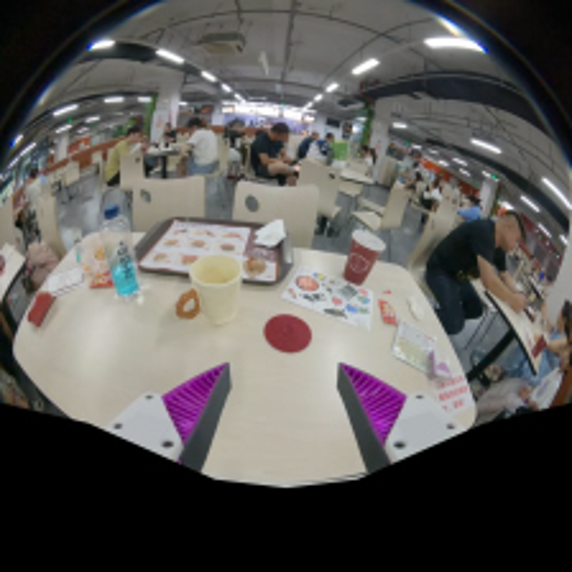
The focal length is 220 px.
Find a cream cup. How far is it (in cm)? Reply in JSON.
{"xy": [215, 287], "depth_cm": 33.0}
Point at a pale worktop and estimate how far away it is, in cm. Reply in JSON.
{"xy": [282, 435], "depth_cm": 26.4}
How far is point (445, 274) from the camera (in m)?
1.094
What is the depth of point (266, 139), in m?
2.164
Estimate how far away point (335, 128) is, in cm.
606.9
